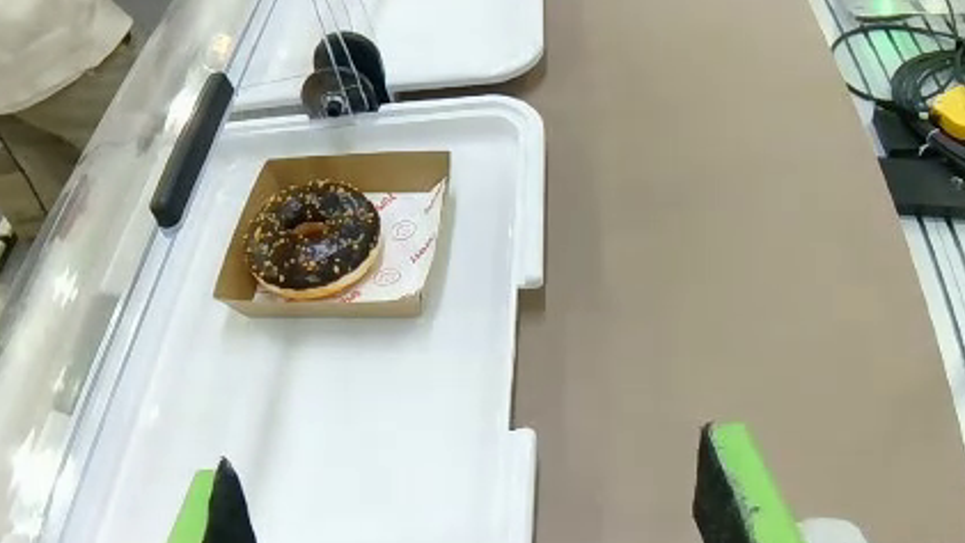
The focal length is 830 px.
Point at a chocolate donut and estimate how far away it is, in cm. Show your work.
Location: (312, 239)
Edges: (246, 240), (379, 240)
Apparent size = 379 − 246 = 133 px
Physical size ≈ 9.0 cm
Distance from the camera = focal length × physical size ÷ apparent size = 830 × 9.0 ÷ 133 = 56.2 cm
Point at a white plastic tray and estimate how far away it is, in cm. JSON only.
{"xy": [454, 14], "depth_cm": 73.5}
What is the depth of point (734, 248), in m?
0.503
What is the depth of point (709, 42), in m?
0.647
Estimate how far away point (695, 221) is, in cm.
52.5
